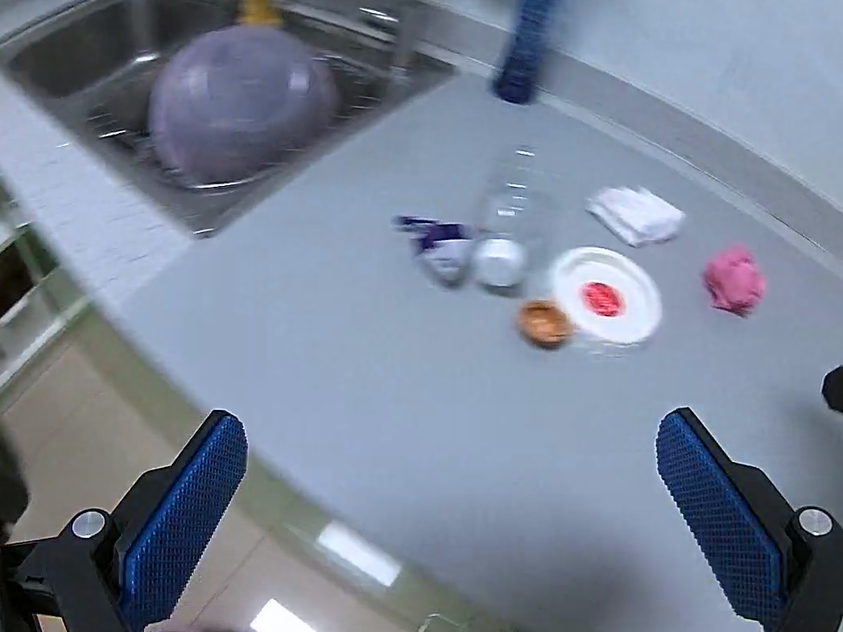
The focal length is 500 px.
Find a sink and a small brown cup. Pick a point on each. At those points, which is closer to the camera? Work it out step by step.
Sink: pixel (126, 56), depth ≈ 77.7 cm
Small brown cup: pixel (543, 324), depth ≈ 34.1 cm
Comparison: 34.1 < 77.7
Closer: small brown cup
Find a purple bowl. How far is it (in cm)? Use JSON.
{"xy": [243, 113], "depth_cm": 42.8}
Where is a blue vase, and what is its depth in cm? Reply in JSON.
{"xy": [533, 32], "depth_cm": 50.2}
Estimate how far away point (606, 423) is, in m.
0.311
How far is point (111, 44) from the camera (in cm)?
72.6
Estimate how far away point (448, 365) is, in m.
0.320
